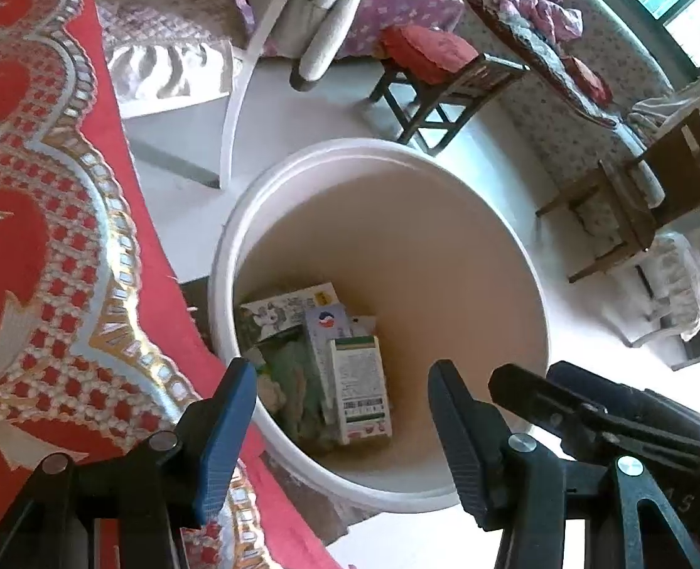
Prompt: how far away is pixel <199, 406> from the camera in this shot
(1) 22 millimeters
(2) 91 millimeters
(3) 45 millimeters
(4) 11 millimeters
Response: 2

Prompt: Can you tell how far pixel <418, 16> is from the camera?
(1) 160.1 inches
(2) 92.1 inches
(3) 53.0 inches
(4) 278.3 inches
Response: 3

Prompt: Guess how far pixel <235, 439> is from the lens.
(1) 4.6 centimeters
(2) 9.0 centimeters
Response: 2

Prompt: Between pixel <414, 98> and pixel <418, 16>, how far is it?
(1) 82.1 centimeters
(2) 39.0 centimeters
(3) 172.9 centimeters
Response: 2

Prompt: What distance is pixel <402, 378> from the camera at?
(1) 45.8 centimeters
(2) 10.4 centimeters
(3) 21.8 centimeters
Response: 1

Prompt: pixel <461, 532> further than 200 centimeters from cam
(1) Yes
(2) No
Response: 2

